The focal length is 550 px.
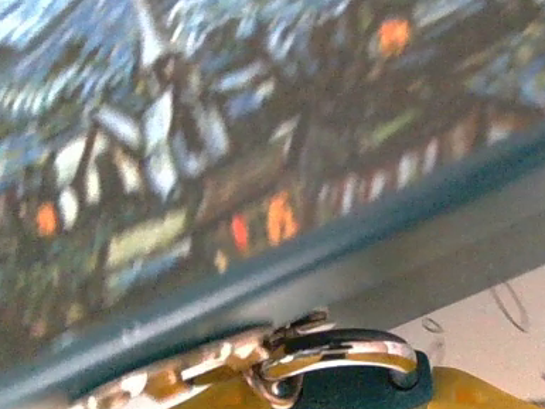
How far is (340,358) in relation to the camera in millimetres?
77

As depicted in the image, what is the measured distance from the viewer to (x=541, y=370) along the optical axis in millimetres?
104

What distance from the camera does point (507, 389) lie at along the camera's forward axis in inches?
4.15

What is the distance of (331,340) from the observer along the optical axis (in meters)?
0.08

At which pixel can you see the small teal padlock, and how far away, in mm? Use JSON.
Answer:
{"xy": [346, 395], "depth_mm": 82}

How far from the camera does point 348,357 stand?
7.7cm

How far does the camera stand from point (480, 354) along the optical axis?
0.357 ft

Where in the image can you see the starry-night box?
(307, 62)

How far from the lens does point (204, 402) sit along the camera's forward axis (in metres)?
0.08

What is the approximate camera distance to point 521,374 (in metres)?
0.10

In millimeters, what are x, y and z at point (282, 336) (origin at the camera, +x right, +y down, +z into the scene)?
(2, 19, 81)

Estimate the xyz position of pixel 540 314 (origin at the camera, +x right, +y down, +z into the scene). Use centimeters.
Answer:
(5.3, 2.2, 10.5)
